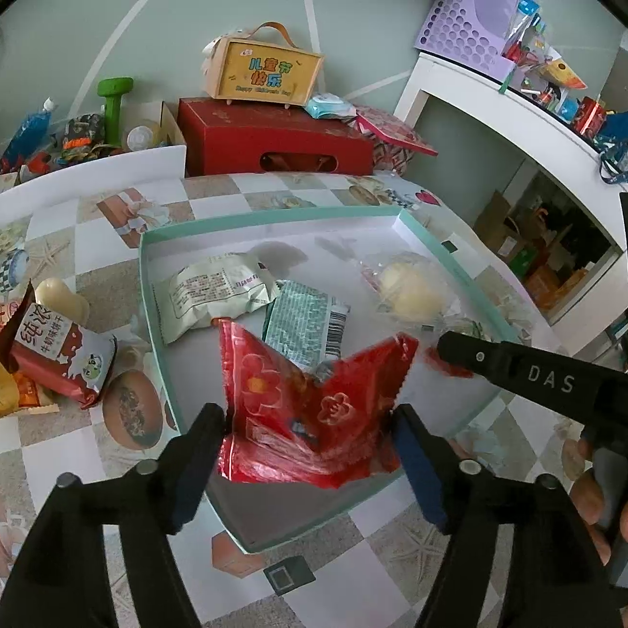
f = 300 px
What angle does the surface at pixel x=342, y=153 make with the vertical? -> ~21°
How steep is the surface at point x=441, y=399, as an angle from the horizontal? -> ~1°
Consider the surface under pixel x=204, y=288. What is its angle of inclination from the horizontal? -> ~5°
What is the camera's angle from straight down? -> ~41°
